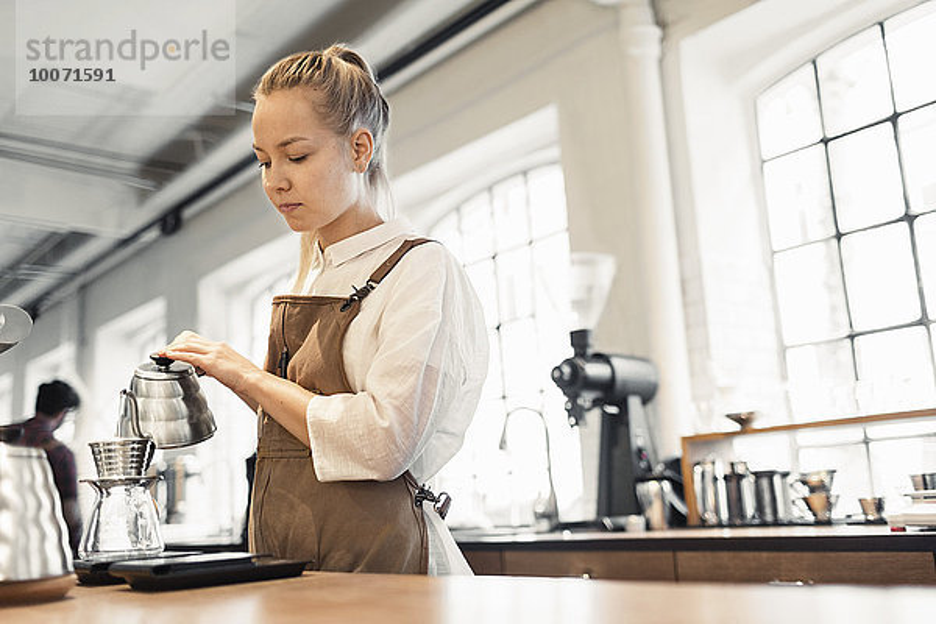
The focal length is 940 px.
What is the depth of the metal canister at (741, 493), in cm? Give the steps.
Opposite edges: (737, 461), (742, 525)
True size ≈ 20.8 cm
Size in the image = √((742 − 737)² + (525 − 461)²) = 64 px
Distance from the camera = focal length × true size / size in the image = 940 × 20.8 / 64 = 305.5 cm
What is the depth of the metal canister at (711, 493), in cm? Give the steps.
Opposite edges: (706, 459), (713, 526)
True size ≈ 22.2 cm
Size in the image = √((713 − 706)² + (526 − 459)²) = 67 px
Distance from the camera = focal length × true size / size in the image = 940 × 22.2 / 67 = 311.5 cm
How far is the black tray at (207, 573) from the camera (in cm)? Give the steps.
Opposite edges: (117, 578), (305, 562)
True size ≈ 19.0 cm
Size in the image = √((305 − 117)² + (578 − 562)²) = 189 px
Distance from the camera = focal length × true size / size in the image = 940 × 19.0 / 189 = 94.5 cm
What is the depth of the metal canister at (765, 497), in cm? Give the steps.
Opposite edges: (764, 470), (767, 525)
True size ≈ 17.2 cm
Size in the image = √((767 − 764)² + (525 − 470)²) = 55 px
Distance from the camera = focal length × true size / size in the image = 940 × 17.2 / 55 = 294.0 cm
